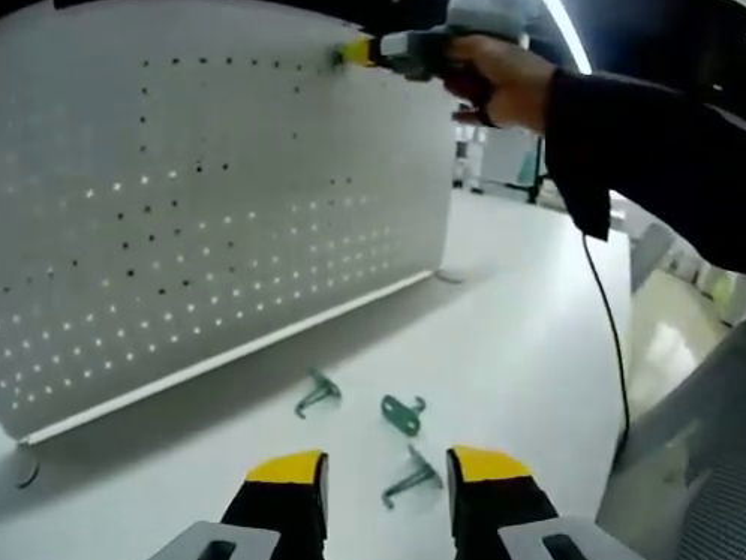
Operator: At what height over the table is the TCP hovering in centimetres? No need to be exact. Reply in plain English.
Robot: The tips are 11 cm up.
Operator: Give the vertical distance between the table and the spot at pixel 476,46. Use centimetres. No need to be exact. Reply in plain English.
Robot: It's 32 cm up.
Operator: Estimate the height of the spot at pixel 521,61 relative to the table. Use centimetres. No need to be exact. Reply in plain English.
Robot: It's 30 cm up.
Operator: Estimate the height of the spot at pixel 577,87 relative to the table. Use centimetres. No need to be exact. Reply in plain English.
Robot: It's 29 cm up.
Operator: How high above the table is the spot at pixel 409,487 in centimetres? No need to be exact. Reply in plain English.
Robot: It's 0 cm up.
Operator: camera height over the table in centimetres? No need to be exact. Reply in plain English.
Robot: It's 22 cm up.
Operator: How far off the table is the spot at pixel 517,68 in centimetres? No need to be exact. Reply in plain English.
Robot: It's 30 cm up.
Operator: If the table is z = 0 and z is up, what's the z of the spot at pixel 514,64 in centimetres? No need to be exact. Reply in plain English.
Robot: Its height is 30 cm.
